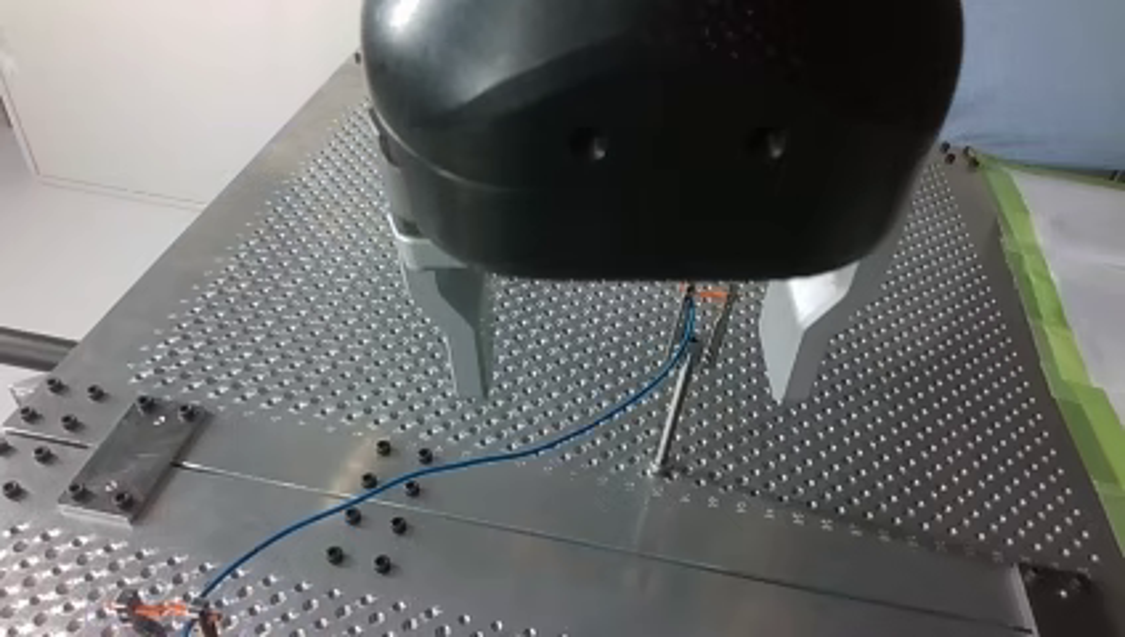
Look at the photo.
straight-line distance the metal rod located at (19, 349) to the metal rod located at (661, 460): 20.4 in
